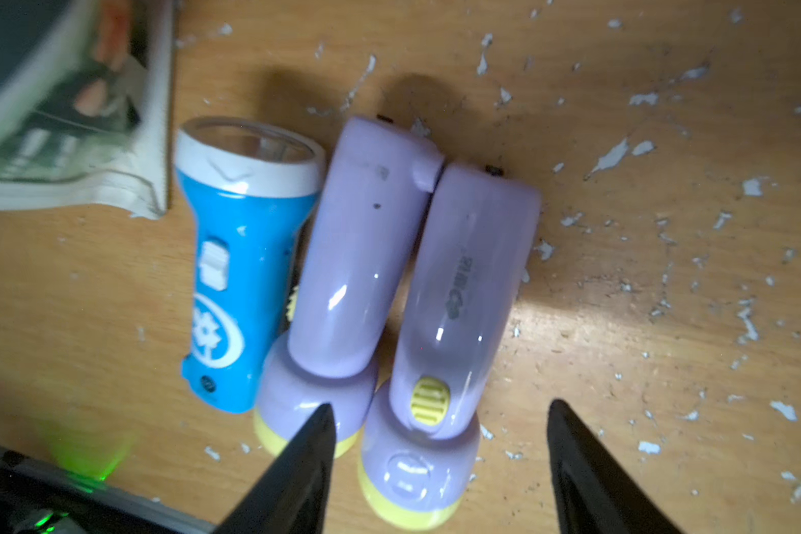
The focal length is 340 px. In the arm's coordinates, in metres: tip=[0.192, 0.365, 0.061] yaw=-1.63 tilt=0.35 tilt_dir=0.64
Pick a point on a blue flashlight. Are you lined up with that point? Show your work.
Blue flashlight: at (249, 168)
Where the gripper would land: (456, 386)
Offset right in the picture: about -0.065 m
Offset up in the picture: about 0.064 m
Picture right, in the arm's axes = (cos(yaw), sin(yaw)) = (cos(-1.63), sin(-1.63)) = (-0.059, -0.998)
Picture up, in the arm's axes = (-sin(yaw), cos(yaw)) = (0.998, -0.059)
Move = offset right * picture right + offset up * picture up = -0.065 * (-0.059, -0.998) + 0.064 * (0.998, -0.059) = (0.068, 0.061) m
Target = tip + move = (0.192, 0.365) + (0.068, 0.061) = (0.260, 0.426) m
Length of the move = sqrt(0.068^2 + 0.061^2) = 0.091 m
Lined up (within 0.02 m)? 0.091 >= 0.02, so no
